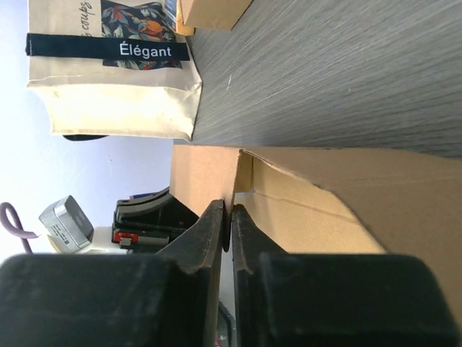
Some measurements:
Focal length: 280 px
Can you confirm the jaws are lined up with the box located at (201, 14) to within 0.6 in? Nope
